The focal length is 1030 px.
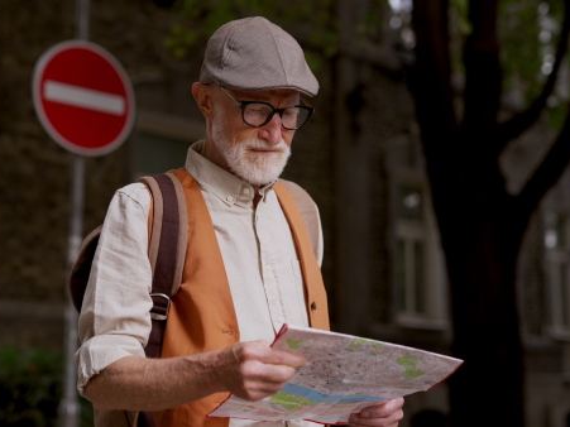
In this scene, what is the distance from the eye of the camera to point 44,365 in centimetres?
709

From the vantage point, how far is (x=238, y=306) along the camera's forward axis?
2220mm

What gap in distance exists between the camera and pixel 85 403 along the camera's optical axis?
6859 mm

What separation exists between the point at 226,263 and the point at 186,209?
0.49ft

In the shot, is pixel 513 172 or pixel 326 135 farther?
pixel 513 172

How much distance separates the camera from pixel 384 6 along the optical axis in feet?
43.3

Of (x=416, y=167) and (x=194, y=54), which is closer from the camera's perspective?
(x=194, y=54)

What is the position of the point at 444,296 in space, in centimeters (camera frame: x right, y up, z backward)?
(220, -114, -1420)

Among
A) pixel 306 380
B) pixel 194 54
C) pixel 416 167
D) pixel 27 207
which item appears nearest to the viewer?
pixel 306 380

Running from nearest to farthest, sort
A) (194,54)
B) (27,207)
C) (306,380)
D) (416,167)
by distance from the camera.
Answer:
(306,380)
(27,207)
(194,54)
(416,167)

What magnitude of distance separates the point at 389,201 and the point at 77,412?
311 inches

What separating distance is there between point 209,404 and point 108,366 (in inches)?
9.5

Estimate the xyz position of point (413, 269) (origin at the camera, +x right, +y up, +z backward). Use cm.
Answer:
(177, -77, -1409)

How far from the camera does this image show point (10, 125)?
9215 mm

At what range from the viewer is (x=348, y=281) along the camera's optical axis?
12451mm

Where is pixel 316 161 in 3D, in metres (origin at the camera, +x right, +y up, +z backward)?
(0.38, 0.64, -12.47)

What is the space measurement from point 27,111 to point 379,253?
5.37 metres

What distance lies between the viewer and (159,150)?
10699 mm

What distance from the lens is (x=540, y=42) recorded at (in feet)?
40.6

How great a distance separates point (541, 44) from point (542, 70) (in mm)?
1365

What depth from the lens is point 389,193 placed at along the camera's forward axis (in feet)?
43.8

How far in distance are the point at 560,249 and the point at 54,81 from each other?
12.7 metres

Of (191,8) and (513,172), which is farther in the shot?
(513,172)
